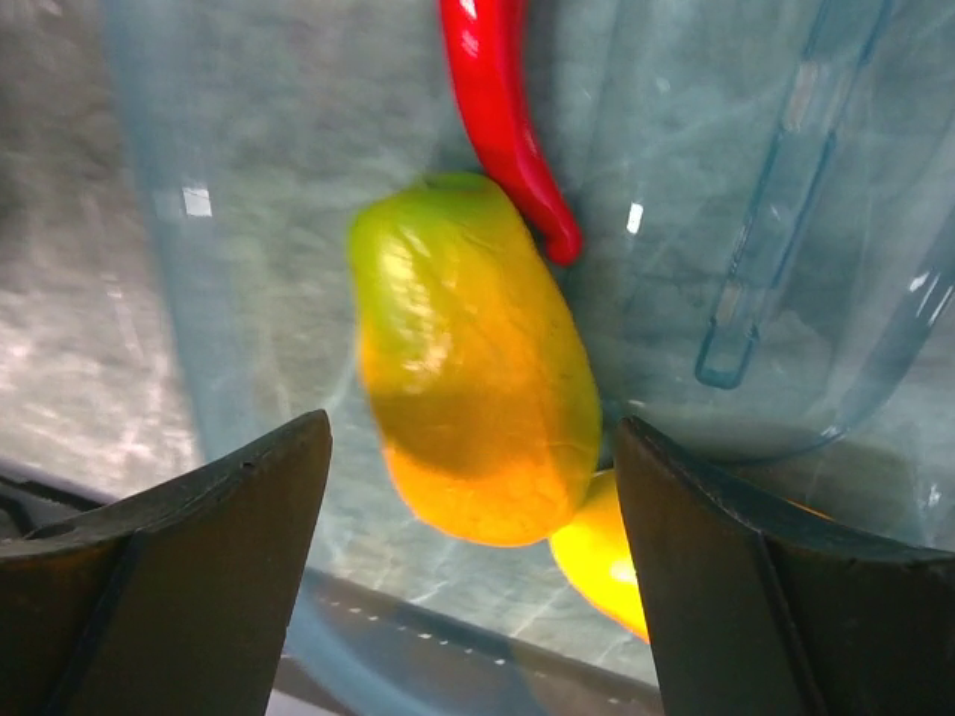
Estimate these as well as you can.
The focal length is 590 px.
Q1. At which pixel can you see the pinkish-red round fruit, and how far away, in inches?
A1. Not found

Q2. Check whether the camera can see an orange-yellow mango.
A2. Yes

Q3. Point to a red chili, then give the depth in inches.
A3. [500, 103], 6 inches

